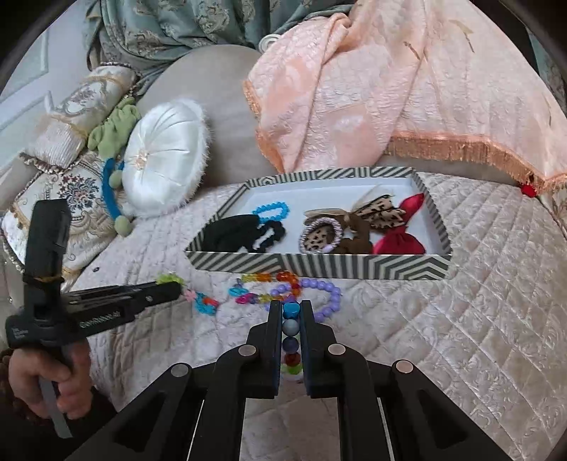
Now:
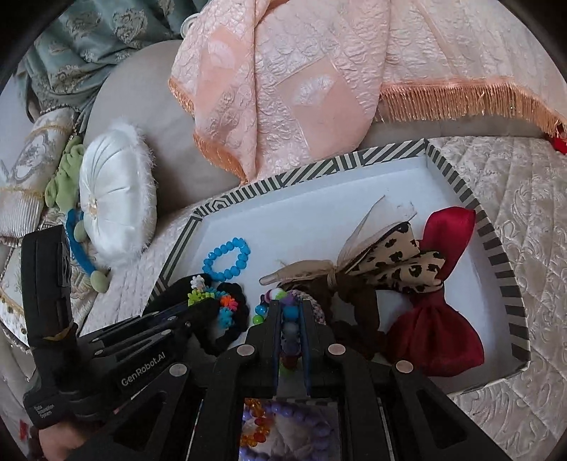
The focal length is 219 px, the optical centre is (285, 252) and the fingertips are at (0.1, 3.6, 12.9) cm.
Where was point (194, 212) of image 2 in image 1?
[245, 182]
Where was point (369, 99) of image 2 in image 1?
[384, 138]
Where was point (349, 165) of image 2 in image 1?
[362, 174]
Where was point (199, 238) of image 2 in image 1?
[243, 201]
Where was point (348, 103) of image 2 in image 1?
[369, 137]
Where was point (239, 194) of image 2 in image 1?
[284, 177]
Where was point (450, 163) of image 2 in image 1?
[426, 186]
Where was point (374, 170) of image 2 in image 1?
[377, 181]
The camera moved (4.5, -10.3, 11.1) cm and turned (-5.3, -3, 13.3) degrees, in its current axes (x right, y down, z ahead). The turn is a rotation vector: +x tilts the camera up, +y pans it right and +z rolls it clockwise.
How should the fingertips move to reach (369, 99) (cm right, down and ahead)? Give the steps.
Same point in image 1: (384, 138)
Lens distortion: too large to triangulate
Estimated depth ≈ 21.0 cm
Right of the camera ≈ 10.5 cm
Down from the camera ≈ -19.0 cm
From the fingertips = (right, down, depth) − fingertips = (10.5, -19.0, 21.0) − (0.1, 3.6, 12.9) = (10.4, -22.6, 8.1) cm
Is that point where the fingertips would close? no
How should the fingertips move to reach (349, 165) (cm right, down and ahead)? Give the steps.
Same point in image 1: (362, 174)
Lens distortion: too large to triangulate
Estimated depth ≈ 22.5 cm
Right of the camera ≈ 7.2 cm
Down from the camera ≈ -9.8 cm
From the fingertips = (right, down, depth) − fingertips = (7.2, -9.8, 22.5) − (0.1, 3.6, 12.9) = (7.1, -13.4, 9.6) cm
Is that point where the fingertips would close? no
